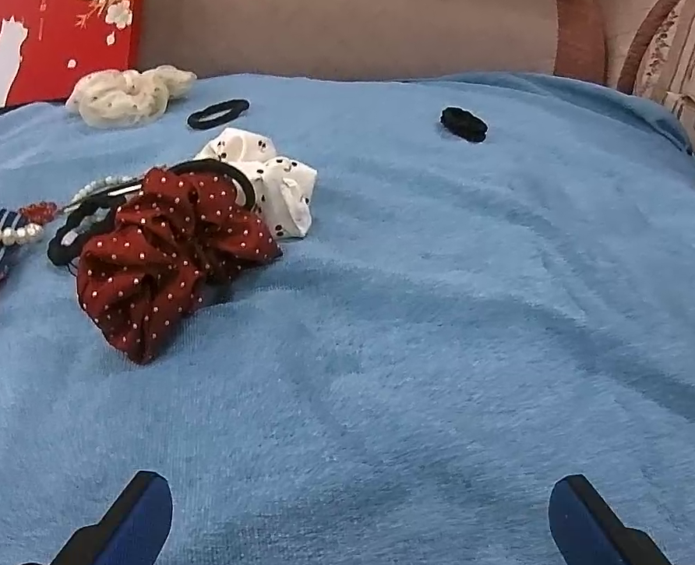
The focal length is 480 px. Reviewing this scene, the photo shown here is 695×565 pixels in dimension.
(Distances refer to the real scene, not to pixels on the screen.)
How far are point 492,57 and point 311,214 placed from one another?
44.1 cm

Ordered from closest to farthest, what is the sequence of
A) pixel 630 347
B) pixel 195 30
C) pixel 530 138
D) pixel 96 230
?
1. pixel 630 347
2. pixel 96 230
3. pixel 530 138
4. pixel 195 30

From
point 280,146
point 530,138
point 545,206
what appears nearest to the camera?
point 545,206

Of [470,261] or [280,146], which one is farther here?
[280,146]

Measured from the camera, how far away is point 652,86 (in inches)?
20.76

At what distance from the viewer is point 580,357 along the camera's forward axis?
203 mm

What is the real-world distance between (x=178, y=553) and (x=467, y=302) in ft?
0.551

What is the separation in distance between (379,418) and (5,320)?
0.194m

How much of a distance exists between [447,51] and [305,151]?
0.339 metres

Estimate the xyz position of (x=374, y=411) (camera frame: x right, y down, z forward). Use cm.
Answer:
(1.0, 4.8, 17.6)

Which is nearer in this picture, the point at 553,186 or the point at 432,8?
the point at 553,186

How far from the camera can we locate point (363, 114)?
1.387 feet

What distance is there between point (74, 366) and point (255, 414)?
0.288 feet

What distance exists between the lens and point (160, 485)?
0.331 ft

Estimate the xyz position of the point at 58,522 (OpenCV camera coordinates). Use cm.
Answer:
(-10.1, 7.9, 12.8)

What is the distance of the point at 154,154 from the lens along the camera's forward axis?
0.326 metres

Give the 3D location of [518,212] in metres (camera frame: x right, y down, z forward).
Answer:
(0.109, -0.047, 0.293)

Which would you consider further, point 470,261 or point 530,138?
point 530,138

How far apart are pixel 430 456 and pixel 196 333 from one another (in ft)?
0.369

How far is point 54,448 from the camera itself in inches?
5.93

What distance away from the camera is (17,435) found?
6.00 inches

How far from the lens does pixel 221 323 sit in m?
0.207

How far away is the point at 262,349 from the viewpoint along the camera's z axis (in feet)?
0.647
